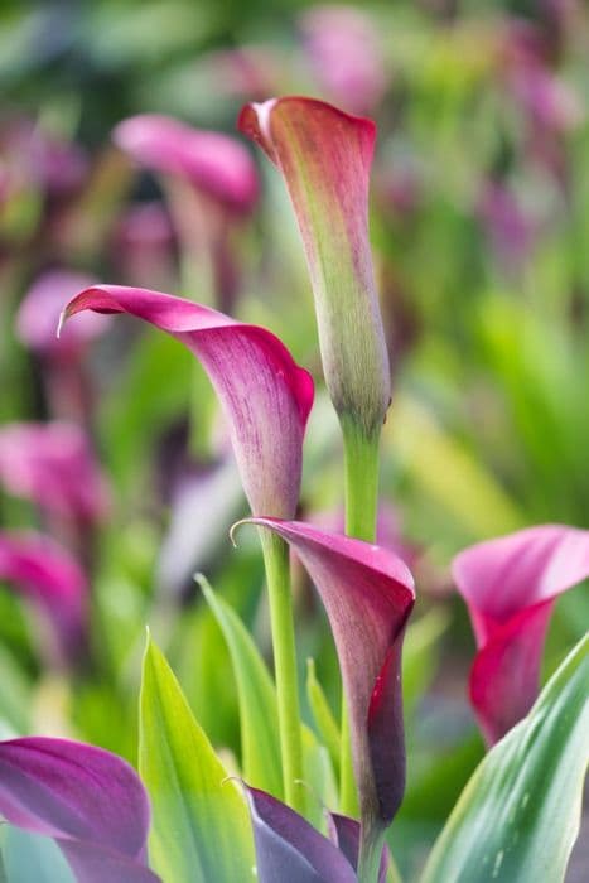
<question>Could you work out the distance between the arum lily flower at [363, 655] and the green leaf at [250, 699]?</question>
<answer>143 mm</answer>
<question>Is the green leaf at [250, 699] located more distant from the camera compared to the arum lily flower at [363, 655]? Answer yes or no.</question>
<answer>yes</answer>
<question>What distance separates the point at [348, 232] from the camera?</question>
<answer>633 mm</answer>
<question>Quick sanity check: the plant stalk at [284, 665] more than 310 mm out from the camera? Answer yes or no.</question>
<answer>yes</answer>
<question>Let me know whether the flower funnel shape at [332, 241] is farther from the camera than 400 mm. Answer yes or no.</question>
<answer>yes</answer>
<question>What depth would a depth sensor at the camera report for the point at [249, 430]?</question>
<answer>653 mm</answer>
